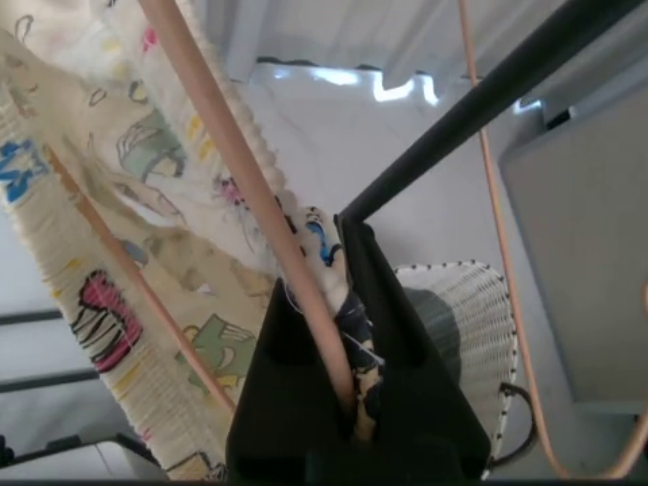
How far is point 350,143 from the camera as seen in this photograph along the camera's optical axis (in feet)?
4.288

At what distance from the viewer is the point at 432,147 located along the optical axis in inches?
11.14

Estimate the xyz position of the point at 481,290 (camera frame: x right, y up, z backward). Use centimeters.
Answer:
(29.8, -9.2, -85.6)

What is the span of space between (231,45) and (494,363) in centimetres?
94.3

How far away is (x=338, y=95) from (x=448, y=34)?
0.344 metres

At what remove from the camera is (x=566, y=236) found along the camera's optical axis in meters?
1.316

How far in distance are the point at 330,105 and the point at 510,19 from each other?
1.736ft

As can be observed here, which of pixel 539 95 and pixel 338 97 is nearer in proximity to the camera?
pixel 338 97

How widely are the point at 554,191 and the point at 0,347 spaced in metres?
1.496

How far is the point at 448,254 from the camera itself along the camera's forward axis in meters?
1.327

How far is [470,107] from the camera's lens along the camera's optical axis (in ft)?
0.808

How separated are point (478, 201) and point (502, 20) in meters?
0.511

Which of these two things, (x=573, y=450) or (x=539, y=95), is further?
(x=539, y=95)

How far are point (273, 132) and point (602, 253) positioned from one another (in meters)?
0.955

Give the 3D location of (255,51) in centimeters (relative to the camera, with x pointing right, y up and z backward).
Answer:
(-17.6, 49.2, -111.3)

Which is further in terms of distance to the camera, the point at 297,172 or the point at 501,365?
the point at 297,172

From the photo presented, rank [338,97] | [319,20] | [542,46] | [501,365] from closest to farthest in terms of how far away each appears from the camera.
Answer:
[542,46]
[501,365]
[319,20]
[338,97]

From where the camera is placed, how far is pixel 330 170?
1259mm

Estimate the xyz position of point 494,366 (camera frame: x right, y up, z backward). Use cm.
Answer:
(30.1, -21.9, -79.4)

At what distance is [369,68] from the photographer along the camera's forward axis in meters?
1.350

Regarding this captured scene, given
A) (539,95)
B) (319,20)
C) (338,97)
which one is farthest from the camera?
(539,95)

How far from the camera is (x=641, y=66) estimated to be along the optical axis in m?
1.281

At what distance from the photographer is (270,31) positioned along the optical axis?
113.8 centimetres
